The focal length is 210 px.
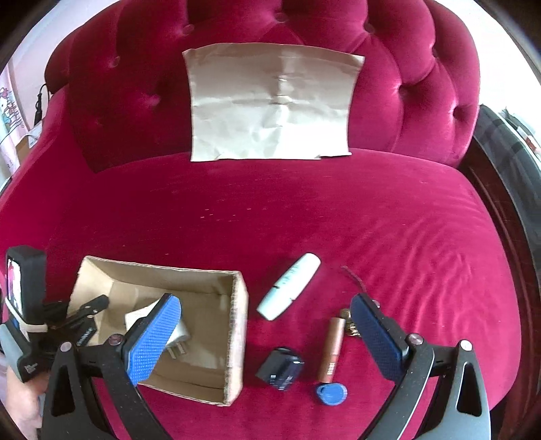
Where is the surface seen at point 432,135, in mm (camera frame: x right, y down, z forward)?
(400, -237, 341)

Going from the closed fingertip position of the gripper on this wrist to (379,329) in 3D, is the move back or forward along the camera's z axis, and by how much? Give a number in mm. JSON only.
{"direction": "back", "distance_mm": 56}

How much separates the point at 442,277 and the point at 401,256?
8.6cm

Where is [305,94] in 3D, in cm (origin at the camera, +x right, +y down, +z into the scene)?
(7.1, -26.0, 32.1)

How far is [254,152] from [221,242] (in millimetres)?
195

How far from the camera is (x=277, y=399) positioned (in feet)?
0.553

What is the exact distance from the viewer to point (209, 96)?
1.055ft

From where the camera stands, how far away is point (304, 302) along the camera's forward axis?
0.229 m

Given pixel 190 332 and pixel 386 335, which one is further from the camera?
pixel 190 332

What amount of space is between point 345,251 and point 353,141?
26.6 cm

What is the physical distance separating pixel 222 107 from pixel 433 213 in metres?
0.436

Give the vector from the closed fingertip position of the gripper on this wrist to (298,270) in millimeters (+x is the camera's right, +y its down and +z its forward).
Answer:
(33, 5, 100)

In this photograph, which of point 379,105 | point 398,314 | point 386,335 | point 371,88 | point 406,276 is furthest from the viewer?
point 379,105

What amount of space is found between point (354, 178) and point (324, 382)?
310 millimetres

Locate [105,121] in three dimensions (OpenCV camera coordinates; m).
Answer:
(-0.404, -0.279, 0.341)

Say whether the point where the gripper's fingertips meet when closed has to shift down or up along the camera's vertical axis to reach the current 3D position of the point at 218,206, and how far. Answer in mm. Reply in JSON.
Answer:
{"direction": "up", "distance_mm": 78}

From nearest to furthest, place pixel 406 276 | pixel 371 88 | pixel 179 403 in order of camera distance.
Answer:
1. pixel 179 403
2. pixel 406 276
3. pixel 371 88

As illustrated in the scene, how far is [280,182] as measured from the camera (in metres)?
0.329

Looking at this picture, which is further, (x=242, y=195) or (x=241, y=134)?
(x=241, y=134)

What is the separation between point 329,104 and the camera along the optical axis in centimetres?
33.3

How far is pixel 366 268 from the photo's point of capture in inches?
9.63

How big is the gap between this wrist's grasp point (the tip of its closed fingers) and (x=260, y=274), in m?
0.121

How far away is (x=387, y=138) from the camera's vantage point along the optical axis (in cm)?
37.5

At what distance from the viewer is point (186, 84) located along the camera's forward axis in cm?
30.6

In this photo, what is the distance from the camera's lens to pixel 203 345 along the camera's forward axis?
0.200 m

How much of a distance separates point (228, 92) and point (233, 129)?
77mm

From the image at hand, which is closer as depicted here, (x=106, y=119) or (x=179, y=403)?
(x=179, y=403)
